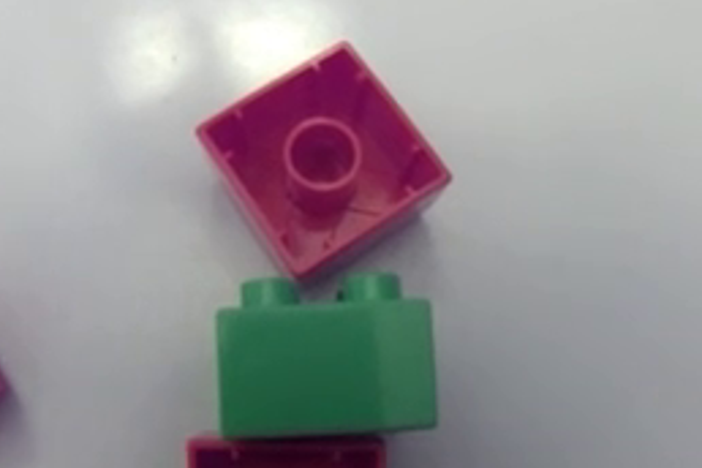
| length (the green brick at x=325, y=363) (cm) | 3.1 |
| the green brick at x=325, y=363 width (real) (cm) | 1.9 |
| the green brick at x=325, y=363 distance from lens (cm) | 8.8 |
